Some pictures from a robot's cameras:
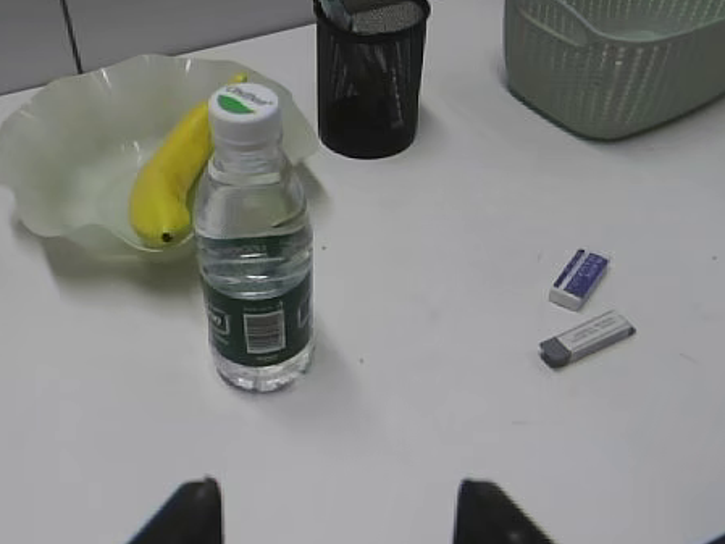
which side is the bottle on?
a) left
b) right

a

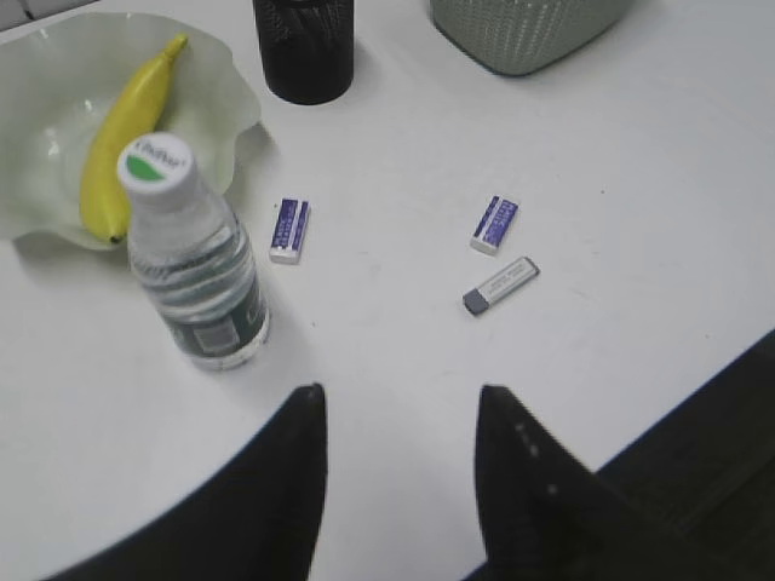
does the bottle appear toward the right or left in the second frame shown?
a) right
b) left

b

